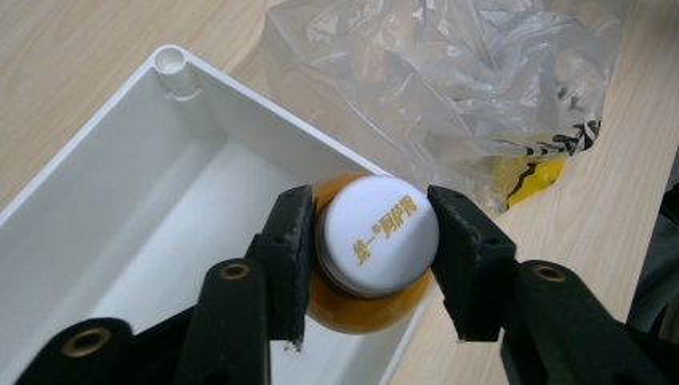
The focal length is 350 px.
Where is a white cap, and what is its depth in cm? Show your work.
Location: (378, 236)
Edges: (319, 236), (437, 236)
Size in pixels = 437 - 319 = 118 px
Real size ≈ 3.0 cm
Distance = focal length × real size / size in pixels = 350 × 3.0 / 118 = 8.9 cm
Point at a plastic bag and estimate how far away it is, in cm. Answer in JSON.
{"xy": [454, 84], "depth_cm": 20.8}
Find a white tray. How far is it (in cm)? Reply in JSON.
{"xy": [144, 204], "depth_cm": 24.2}
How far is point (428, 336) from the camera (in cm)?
24.0
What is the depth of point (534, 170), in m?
0.245
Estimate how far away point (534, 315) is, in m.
0.060
